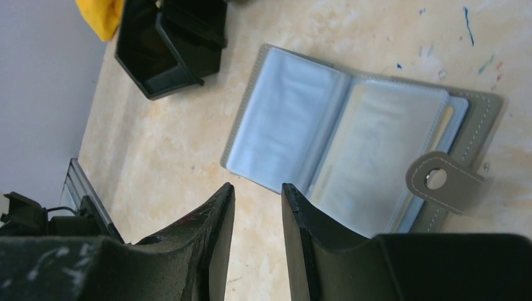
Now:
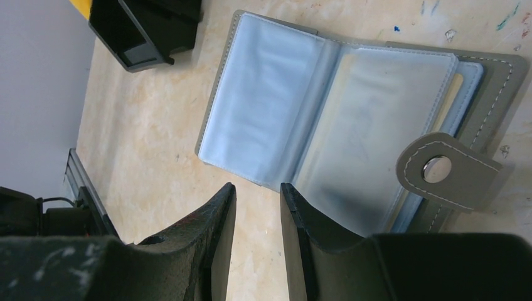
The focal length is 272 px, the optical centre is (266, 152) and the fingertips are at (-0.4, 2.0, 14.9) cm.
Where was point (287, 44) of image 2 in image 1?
[307, 75]
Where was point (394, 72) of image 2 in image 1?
[398, 102]
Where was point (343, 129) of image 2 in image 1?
[355, 147]
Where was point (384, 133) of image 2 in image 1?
[390, 151]
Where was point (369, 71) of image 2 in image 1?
[377, 100]
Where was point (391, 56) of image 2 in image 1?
[395, 89]
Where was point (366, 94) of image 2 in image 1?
[374, 118]
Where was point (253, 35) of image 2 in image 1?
[279, 66]
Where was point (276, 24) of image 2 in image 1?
[299, 58]
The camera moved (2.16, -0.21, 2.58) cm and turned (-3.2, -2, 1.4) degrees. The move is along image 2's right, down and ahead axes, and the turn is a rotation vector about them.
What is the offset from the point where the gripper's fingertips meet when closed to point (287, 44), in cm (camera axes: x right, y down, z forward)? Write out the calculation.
Same point in image 1: (307, 75)
Lens distortion: small
With the camera's turn undone = (307, 75) rotated by (3.2, 2, -1.4) degrees = (315, 57)
Disparity in x = 315 - 287 = 28 px
Pixels from centre = 315 - 266 = 49 px
Depth = (focal length · move right - pixels from centre · move ahead) / disparity = (272 · 2.16 - 49 · 2.58) / 28 = (587.52 - 126.42) / 28 = 461.1 / 28 = 16.5 cm
Right of the camera = (x - centre x) · depth / focal length = (287 - 266) · 16.5 / 272 = 1.3 cm
Down from the camera = (y - centre y) · depth / focal length = (44 - 152) · 16.5 / 272 = -6.6 cm
Offset = (right, down, depth) - fingertips = (1.3, -6.6, 16.5) - (-0.4, 2.0, 14.9) = (1.7, -8.6, 1.6) cm
Would the fingertips close on that exact spot? no
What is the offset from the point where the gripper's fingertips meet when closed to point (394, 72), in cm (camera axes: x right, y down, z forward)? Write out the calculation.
Same point in image 1: (398, 102)
Lens distortion: small
With the camera's turn undone = (398, 102) rotated by (3.2, 2, -1.4) degrees = (410, 82)
Disparity in x = 410 - 394 = 16 px
Pixels from centre = 410 - 266 = 144 px
Depth = (focal length · move right - pixels from centre · move ahead) / disparity = (272 · 2.16 - 144 · 2.58) / 16 = (587.52 - 371.52) / 16 = 216 / 16 = 13.5 cm
Right of the camera = (x - centre x) · depth / focal length = (394 - 266) · 13.5 / 272 = 6.4 cm
Down from the camera = (y - centre y) · depth / focal length = (72 - 152) · 13.5 / 272 = -4.0 cm
Offset = (right, down, depth) - fingertips = (6.4, -4.0, 13.5) - (-0.4, 2.0, 14.9) = (6.8, -6.0, -1.4) cm
Would the fingertips close on that exact spot? no
